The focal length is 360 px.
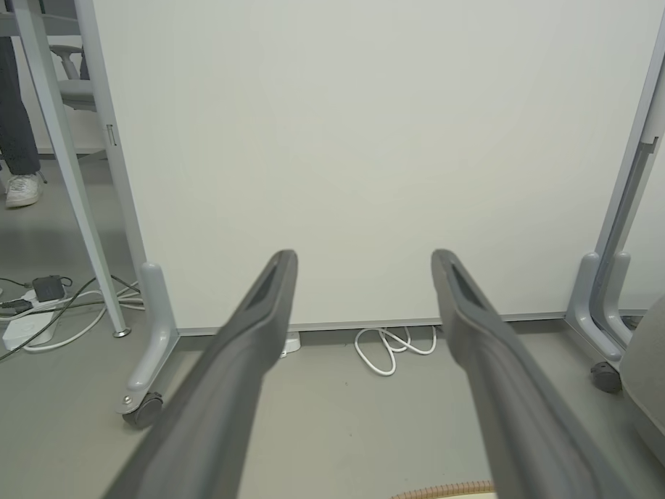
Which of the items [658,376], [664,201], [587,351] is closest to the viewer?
[658,376]

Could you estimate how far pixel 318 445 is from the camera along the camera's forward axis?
2.118 feet

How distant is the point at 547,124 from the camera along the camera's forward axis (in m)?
0.62

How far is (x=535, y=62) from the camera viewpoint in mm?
569

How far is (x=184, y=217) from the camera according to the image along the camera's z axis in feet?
2.35

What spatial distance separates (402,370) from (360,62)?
62.9cm

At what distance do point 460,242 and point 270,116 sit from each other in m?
0.45

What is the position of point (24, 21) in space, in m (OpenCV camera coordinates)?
(-0.585, -0.432, 0.688)

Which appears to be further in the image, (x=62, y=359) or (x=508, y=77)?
(x=62, y=359)

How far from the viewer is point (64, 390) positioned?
0.80 m

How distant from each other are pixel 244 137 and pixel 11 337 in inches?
31.89

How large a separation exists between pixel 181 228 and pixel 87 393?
0.40 meters

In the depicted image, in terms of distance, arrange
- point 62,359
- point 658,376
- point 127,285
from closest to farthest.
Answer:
point 658,376
point 62,359
point 127,285

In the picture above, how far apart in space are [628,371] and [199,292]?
0.83 meters

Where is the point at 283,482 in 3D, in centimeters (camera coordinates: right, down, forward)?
(-7.7, 37.5, 59.0)

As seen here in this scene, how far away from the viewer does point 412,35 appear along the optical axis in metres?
0.56

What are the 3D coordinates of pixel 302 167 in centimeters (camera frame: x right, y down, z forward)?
(-5.4, -15.2, 66.6)

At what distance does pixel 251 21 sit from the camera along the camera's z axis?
56.3 cm

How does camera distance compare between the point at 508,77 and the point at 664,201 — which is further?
the point at 664,201

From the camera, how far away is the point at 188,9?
559 mm

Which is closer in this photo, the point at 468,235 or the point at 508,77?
the point at 508,77

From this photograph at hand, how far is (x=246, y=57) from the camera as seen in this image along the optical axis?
58.7 centimetres

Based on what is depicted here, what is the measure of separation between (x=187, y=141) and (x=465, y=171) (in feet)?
1.69
